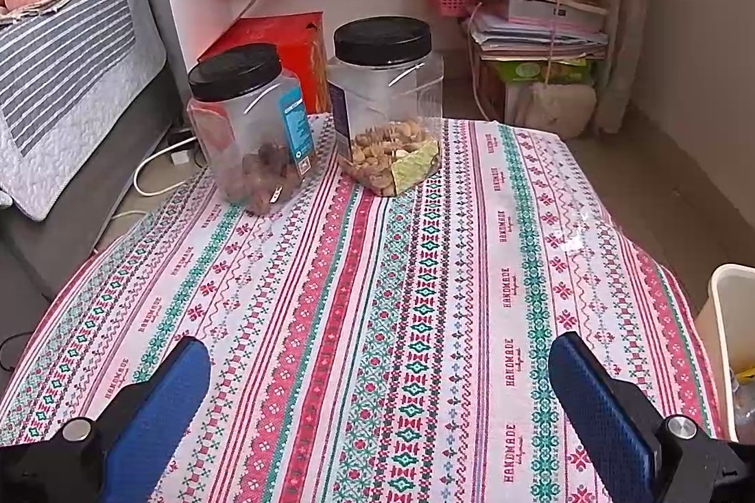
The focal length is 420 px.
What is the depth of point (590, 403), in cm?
8.2
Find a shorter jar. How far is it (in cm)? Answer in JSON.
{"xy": [245, 111], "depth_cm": 35.9}
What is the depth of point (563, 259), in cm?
35.0
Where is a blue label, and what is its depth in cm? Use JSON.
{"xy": [298, 133], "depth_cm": 42.3}
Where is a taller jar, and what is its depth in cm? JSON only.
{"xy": [386, 68], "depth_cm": 35.6}
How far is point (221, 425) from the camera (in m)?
0.263
